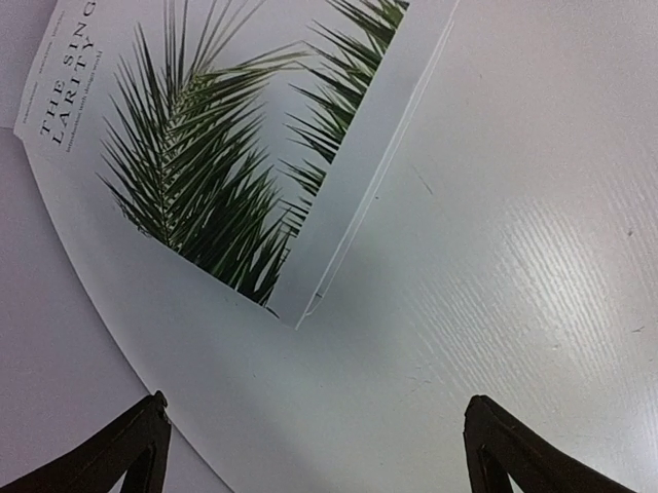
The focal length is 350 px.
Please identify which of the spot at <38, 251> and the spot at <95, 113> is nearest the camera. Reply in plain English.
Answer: The spot at <95, 113>.
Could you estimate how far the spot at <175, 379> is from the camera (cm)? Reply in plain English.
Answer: Around 22.9 cm.
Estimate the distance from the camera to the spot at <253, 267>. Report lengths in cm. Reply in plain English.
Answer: About 15.4 cm from the camera.
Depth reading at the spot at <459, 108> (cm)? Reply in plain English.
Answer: 15.8 cm from the camera.
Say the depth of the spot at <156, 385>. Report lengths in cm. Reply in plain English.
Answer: About 23.6 cm from the camera.
